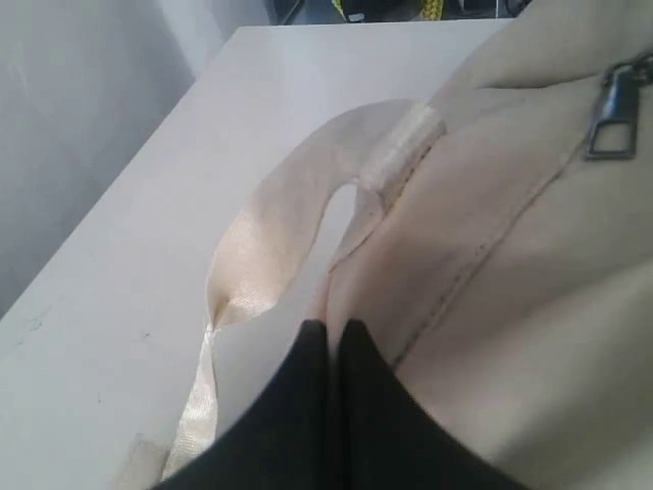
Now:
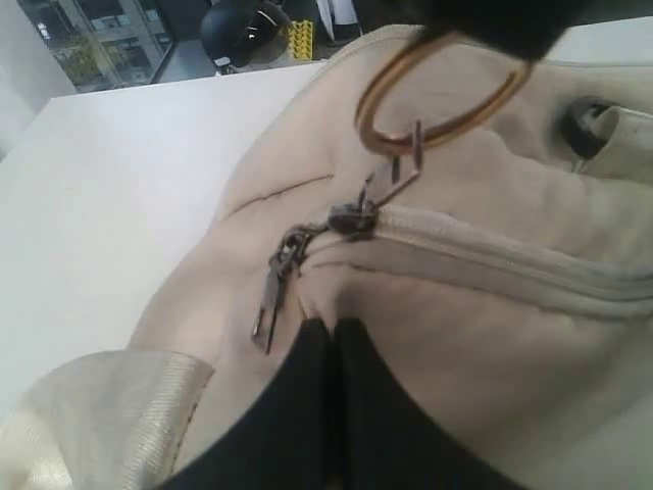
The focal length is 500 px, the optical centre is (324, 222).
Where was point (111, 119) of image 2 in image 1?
[290, 52]
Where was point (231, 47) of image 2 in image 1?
[367, 4]
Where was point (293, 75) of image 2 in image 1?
[463, 28]
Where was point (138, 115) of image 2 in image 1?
[314, 51]
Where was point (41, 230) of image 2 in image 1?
[236, 136]
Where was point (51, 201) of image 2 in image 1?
[242, 114]
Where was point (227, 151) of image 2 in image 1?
[398, 90]
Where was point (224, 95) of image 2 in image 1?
[396, 41]
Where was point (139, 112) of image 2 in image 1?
[315, 49]
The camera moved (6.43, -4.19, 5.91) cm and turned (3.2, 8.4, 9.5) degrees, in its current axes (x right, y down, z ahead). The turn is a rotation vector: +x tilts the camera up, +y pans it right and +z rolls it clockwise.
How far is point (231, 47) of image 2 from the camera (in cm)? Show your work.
Match in image 1: (367, 4)
Lens distortion: small
Without the rotation = (367, 4) rotated by (-3.2, -8.4, -9.5) degrees = (260, 38)
Parallax in x = 260 - 231 = 29 px
Pixels from centre = 260 - 324 = -64 px
Depth = (focal length * move right - pixels from centre * move ahead) / parallax = (500 * 6.43 - (-64) * 5.91) / 29 = (3215 - (-378.24)) / 29 = 3593.24 / 29 = 123.9 cm
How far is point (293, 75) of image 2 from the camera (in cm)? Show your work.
Match in image 1: (463, 28)
Lens distortion: small
Without the rotation = (463, 28) rotated by (-3.2, -8.4, -9.5) degrees = (355, 50)
Parallax in x = 355 - 293 = 62 px
Pixels from centre = 355 - 324 = 31 px
Depth = (focal length * move right - pixels from centre * move ahead) / parallax = (500 * 6.43 - 31 * 5.91) / 62 = (3215 - 183.21) / 62 = 3031.79 / 62 = 48.9 cm
